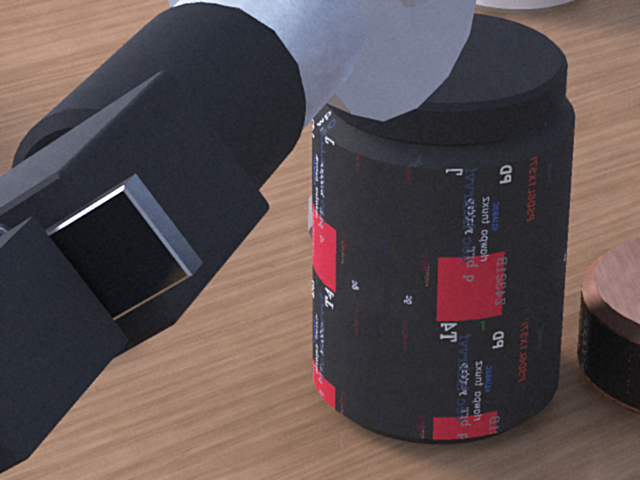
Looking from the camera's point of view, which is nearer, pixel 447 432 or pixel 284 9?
pixel 284 9

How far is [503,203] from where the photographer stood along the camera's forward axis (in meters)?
0.672

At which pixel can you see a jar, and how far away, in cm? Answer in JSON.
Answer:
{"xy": [446, 246], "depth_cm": 67.5}

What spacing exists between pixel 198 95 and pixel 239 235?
50mm

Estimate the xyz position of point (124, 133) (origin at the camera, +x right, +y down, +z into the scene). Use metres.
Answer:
(-0.039, -0.021, 0.423)

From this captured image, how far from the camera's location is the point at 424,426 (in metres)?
0.707

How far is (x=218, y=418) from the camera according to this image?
731 millimetres

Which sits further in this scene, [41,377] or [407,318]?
[407,318]

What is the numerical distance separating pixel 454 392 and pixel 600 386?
0.065m

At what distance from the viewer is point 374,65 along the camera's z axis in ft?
1.840

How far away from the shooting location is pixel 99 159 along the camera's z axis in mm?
414

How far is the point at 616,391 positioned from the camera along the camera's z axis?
2.399ft

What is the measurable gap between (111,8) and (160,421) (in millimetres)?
376

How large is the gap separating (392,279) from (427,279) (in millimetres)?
11

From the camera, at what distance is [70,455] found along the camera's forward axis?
28.00 inches

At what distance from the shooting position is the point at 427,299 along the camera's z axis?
68.5 centimetres

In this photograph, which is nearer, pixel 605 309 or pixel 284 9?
pixel 284 9

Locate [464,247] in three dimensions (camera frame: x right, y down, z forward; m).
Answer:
(0.045, 0.002, 0.675)
